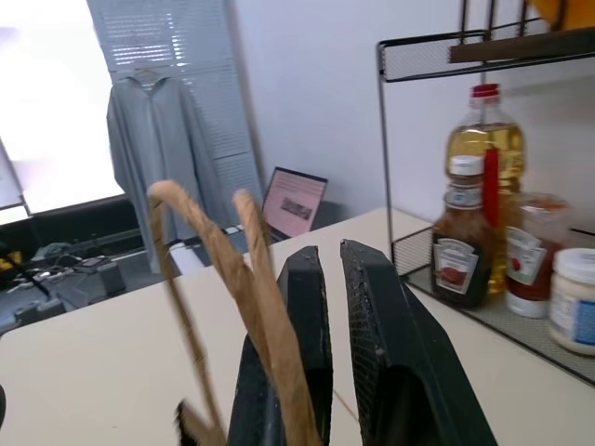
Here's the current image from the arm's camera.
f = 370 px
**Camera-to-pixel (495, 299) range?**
~457 mm

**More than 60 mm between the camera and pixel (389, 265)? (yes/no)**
yes

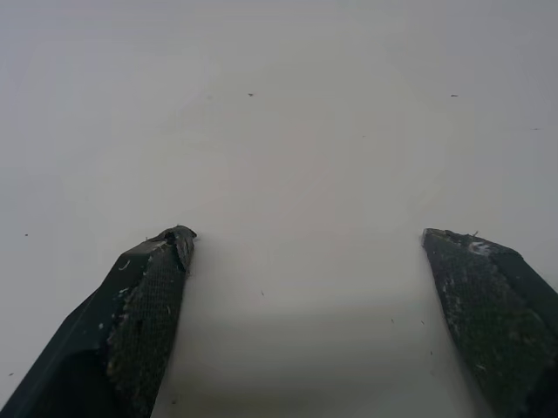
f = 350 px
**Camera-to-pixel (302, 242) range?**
~106 mm

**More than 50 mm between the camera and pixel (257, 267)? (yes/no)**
yes

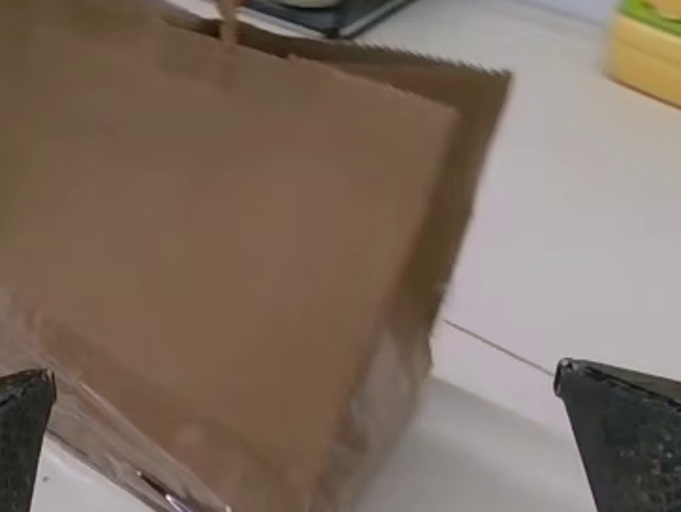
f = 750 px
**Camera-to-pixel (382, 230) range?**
~149 mm

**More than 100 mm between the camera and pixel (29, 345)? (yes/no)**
yes

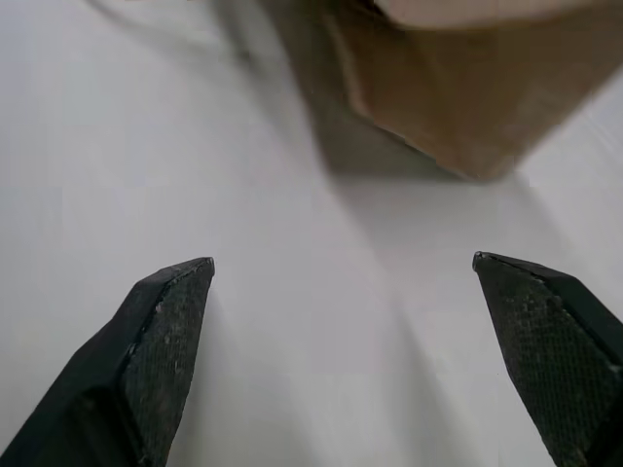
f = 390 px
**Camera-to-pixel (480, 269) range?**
~98 mm

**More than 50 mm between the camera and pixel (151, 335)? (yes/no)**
yes

